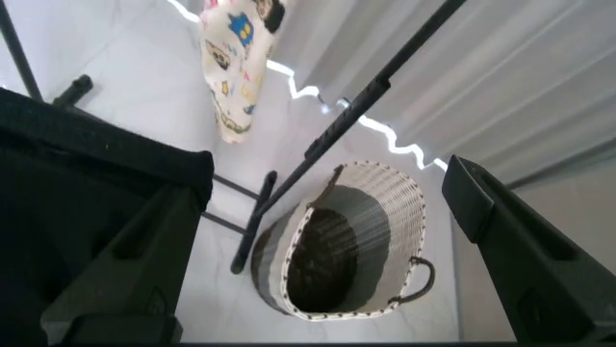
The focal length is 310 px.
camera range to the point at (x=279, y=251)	72.6 centimetres
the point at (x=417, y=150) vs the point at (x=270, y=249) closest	the point at (x=270, y=249)
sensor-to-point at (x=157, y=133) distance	109.8 centimetres
